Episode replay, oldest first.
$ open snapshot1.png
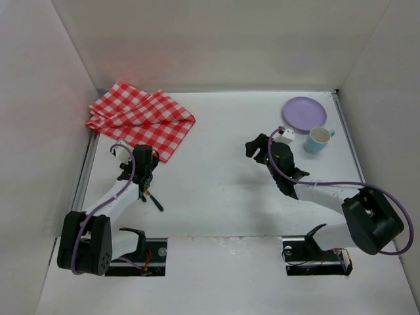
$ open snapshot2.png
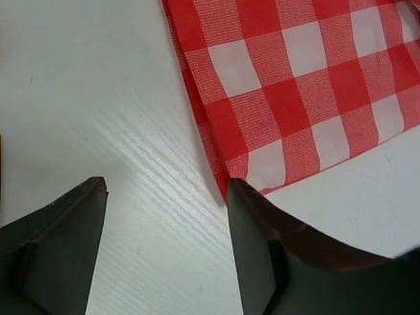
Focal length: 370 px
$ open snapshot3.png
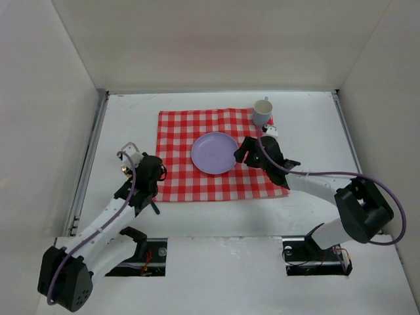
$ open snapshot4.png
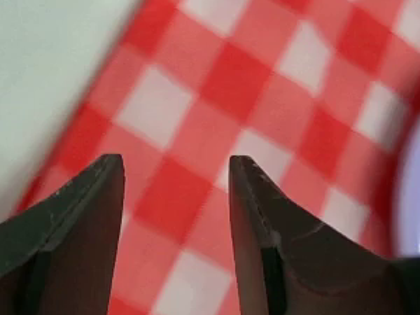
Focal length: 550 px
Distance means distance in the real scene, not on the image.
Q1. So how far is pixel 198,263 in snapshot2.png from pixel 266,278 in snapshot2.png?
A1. Looks like 5.3 in.

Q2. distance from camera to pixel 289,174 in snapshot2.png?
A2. Roughly 9.6 in from the viewpoint.

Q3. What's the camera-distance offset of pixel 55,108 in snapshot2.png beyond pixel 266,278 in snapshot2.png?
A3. My estimate is 3.5 in.

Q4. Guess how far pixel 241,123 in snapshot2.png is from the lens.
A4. Somewhere near 8.8 in.

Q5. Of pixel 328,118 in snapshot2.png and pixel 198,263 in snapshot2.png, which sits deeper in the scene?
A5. The farther one is pixel 328,118 in snapshot2.png.

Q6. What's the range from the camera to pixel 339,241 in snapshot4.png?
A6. 3.5 in from the camera.

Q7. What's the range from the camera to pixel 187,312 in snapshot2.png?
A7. Looks like 8.6 in.

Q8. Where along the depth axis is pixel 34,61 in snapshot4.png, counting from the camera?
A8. Its depth is about 9.1 in.

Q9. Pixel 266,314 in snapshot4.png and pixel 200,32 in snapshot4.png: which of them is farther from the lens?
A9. pixel 200,32 in snapshot4.png

